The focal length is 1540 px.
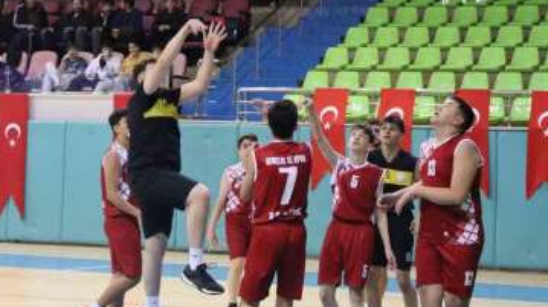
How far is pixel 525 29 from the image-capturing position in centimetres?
2317

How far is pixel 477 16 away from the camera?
78.8ft

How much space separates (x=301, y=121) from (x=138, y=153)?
9502mm

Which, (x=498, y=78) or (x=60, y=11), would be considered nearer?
(x=498, y=78)

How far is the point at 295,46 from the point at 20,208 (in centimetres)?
529

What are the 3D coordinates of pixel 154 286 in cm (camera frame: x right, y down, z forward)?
(-92, 102, 1188)

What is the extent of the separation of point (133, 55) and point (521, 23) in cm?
589

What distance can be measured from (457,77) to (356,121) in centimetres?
188

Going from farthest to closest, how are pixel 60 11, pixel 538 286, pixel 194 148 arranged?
pixel 60 11
pixel 194 148
pixel 538 286

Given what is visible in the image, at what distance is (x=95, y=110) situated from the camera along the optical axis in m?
22.8

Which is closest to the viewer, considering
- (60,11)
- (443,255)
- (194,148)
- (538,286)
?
(443,255)

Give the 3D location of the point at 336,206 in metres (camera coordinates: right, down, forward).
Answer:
(0.49, 0.41, 11.95)

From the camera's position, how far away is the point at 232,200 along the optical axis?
13.9m

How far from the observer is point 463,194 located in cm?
995

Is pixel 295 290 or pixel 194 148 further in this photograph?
pixel 194 148

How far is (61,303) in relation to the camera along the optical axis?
50.6 feet

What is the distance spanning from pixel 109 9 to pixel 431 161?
54.5 ft

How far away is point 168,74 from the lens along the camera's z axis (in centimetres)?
1205

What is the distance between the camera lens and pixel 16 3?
91.3 ft

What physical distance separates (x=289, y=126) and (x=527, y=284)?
8.72 m

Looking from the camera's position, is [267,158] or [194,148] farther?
[194,148]

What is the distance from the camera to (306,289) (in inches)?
689

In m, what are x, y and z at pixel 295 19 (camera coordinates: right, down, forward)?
(0.37, -2.31, 26.44)
